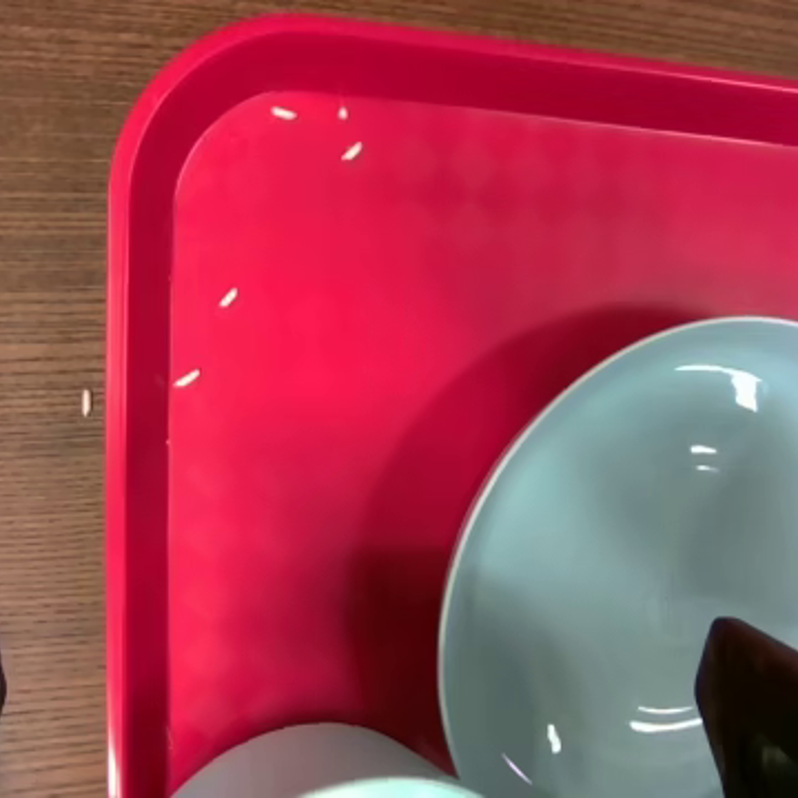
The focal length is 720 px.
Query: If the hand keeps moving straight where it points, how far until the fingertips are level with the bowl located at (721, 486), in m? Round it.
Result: 0.13
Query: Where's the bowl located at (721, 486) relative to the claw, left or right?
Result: right
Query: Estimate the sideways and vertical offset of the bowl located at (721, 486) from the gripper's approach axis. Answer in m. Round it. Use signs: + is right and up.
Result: (0.12, -0.05)
